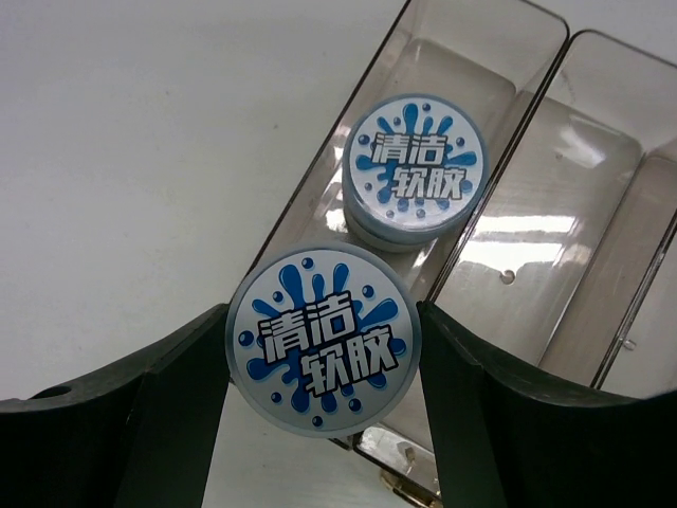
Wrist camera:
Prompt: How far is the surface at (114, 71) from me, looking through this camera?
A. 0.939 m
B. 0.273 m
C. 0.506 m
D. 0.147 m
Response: B.

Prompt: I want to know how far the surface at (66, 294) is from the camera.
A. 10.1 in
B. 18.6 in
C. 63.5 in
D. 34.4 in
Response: A.

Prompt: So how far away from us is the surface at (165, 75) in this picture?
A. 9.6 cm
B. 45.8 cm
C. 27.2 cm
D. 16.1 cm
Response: C.

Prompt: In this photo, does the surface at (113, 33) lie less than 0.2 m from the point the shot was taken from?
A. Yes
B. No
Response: B.

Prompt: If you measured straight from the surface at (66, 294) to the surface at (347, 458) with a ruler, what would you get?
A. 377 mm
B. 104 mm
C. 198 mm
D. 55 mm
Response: C.

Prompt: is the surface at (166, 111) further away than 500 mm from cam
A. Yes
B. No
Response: B.

